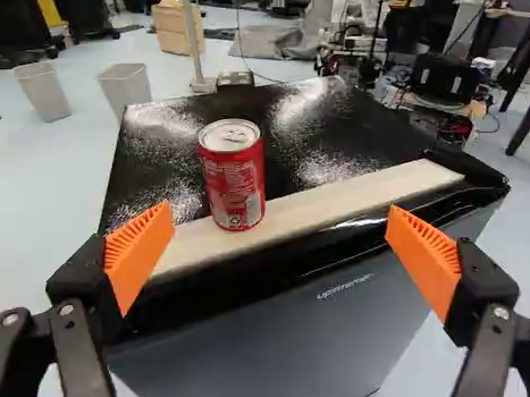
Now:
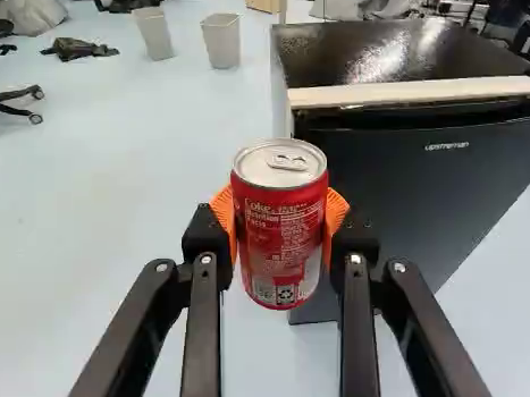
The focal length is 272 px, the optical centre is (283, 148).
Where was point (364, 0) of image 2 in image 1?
[280, 37]
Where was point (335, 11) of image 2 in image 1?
[253, 50]
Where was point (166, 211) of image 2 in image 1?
hidden
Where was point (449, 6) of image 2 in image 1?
[353, 42]
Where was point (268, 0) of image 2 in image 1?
[182, 43]
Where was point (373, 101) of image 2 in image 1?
[230, 250]
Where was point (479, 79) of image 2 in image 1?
[373, 176]
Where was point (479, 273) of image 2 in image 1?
[427, 327]
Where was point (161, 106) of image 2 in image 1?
[51, 181]
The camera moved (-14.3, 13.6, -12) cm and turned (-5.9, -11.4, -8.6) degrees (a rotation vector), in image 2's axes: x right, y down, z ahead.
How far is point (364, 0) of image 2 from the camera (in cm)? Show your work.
Same point in image 1: (280, 37)
Lens distortion: small
With the camera's turn undone = (280, 37) rotated by (5.9, 11.4, 8.6) degrees = (356, 5)
Parallax in x = 356 − 364 = -8 px, too small to triangulate
Depth by eye ≈ 350.2 cm
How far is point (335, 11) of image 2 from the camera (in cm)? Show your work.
Same point in image 1: (253, 50)
Lens distortion: small
With the camera's turn undone = (253, 50) rotated by (5.9, 11.4, 8.6) degrees = (325, 17)
Parallax in x = 325 − 335 = -10 px
Pixels from centre = 325 − 283 = 42 px
Depth = (focal length × move right − pixels from centre × move ahead) / parallax = (272 × (-14.3) − 42 × (-12)) / (-10) = (-3889.6 − (-504)) / (-10) = -3385.6 / (-10) = 338.6 cm
